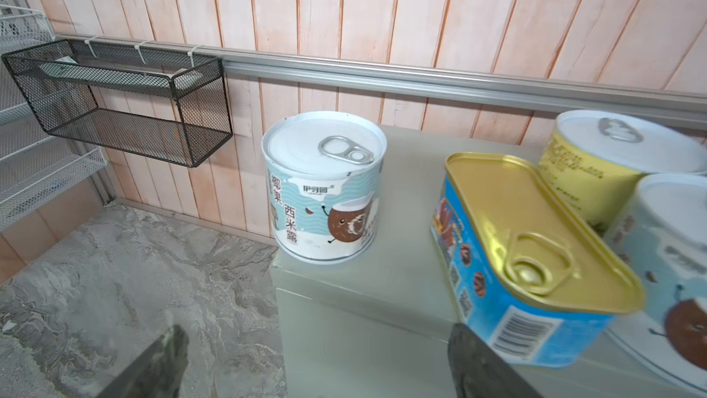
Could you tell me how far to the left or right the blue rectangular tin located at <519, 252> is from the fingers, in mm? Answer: right 90
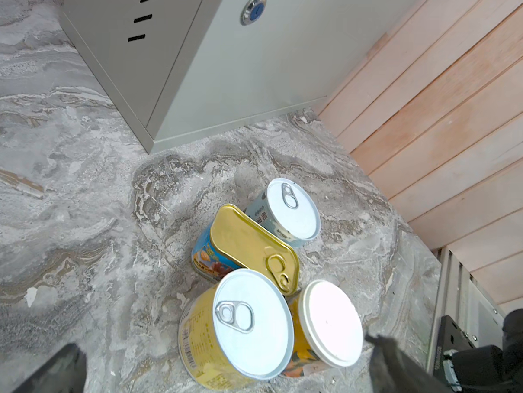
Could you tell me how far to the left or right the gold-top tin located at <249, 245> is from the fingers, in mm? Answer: right 27
